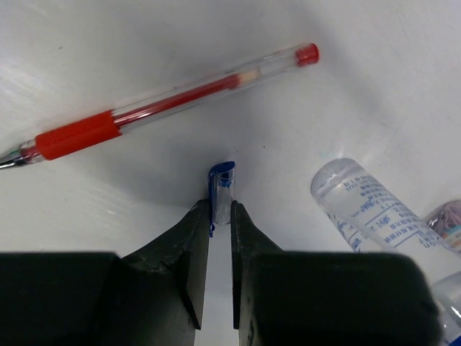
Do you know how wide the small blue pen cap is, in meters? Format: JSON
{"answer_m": 0.012}
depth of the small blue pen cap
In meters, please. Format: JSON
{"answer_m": 0.136}
